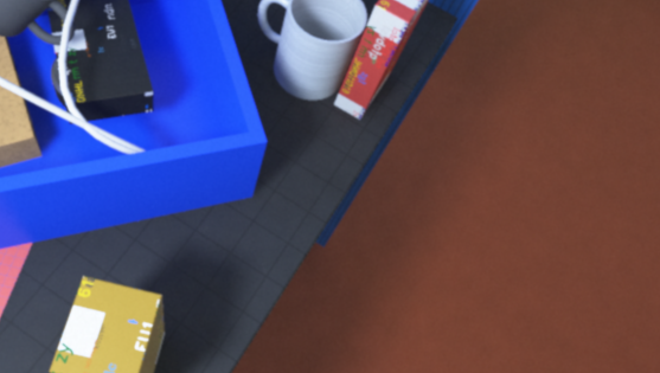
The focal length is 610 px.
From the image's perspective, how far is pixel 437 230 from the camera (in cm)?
171.7

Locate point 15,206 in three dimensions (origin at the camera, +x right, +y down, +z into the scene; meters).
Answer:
(-0.276, 0.018, 0.513)

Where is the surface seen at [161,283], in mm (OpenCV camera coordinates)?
(-169, 98, 602)

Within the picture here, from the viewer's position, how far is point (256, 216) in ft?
2.16

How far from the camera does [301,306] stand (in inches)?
60.34

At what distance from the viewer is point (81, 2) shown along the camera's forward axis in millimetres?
643

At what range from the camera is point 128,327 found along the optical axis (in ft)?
1.46

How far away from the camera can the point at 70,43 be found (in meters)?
0.61

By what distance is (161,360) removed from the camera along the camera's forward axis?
1.872 ft

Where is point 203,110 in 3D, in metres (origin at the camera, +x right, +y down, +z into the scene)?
(-0.147, -0.087, 0.696)

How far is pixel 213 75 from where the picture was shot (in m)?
0.67

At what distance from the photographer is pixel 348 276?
5.240 feet
